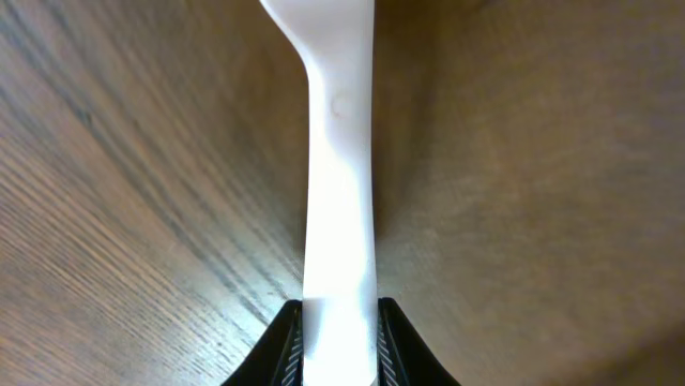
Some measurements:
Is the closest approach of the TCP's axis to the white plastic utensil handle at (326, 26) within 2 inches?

nope

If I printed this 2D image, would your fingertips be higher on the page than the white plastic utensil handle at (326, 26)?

nope

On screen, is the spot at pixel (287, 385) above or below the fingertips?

below

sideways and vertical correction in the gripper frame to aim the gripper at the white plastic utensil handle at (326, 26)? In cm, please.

0.3 left, 7.2 up

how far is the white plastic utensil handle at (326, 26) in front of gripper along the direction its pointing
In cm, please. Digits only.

1.5

